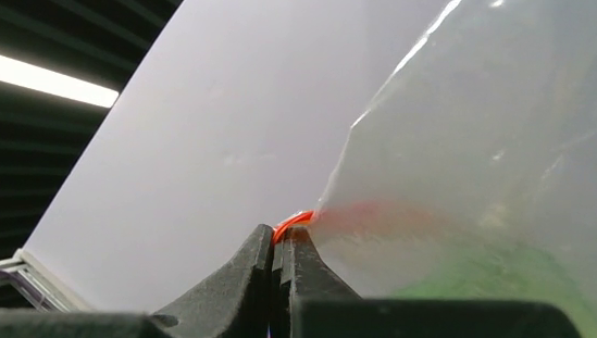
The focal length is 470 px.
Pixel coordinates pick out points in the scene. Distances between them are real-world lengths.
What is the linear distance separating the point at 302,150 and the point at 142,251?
1.029ft

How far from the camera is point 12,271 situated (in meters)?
0.753

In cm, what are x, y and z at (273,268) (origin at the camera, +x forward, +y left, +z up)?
(12.6, 0.7, -2.7)

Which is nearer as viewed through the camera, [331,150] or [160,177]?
[331,150]

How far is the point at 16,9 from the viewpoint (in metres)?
1.486

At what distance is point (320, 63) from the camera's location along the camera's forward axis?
2.392 ft

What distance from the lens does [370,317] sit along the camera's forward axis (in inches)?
1.32

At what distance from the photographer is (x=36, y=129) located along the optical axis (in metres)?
1.876

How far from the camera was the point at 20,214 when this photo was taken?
2.083 metres

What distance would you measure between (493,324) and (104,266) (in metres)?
0.838

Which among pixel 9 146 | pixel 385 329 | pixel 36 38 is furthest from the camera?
pixel 9 146

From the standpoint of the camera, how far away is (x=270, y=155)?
0.743m

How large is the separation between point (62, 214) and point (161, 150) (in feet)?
0.696

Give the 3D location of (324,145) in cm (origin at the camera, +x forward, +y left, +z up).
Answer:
(72.3, -4.0, 3.6)

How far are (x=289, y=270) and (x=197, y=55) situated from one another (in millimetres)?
729

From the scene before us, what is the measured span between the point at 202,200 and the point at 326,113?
243 mm

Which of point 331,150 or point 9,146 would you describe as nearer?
point 331,150

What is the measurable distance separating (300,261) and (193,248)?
2.229 feet

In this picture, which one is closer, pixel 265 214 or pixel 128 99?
pixel 265 214

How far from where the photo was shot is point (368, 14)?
2.342 ft

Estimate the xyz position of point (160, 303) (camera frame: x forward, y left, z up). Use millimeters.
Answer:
(759, 224, -219)

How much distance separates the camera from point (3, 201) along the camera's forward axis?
1.968 meters

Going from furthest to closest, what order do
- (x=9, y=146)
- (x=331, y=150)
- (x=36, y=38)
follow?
(x=9, y=146)
(x=36, y=38)
(x=331, y=150)
